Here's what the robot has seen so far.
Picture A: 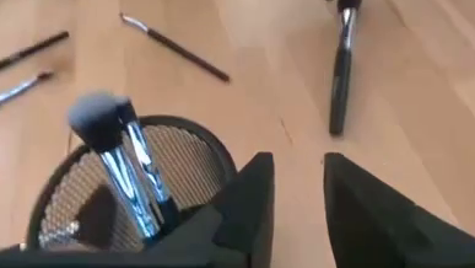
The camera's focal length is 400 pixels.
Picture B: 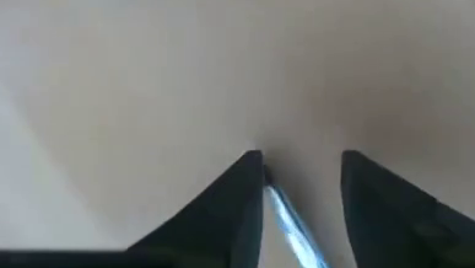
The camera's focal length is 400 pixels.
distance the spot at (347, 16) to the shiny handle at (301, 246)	7.4 centimeters.
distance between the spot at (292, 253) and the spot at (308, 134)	4.0 centimeters.
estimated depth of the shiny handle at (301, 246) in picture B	13.0 centimeters.
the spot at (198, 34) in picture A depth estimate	36.2 centimeters.
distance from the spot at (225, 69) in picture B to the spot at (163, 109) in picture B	2.8 centimeters.
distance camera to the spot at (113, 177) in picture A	18.2 centimeters.
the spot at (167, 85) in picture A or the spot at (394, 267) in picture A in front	The spot at (394, 267) in picture A.
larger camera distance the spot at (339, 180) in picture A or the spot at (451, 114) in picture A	The spot at (451, 114) in picture A.
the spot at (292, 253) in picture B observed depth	13.1 centimeters.
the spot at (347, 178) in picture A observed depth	8.6 centimeters.
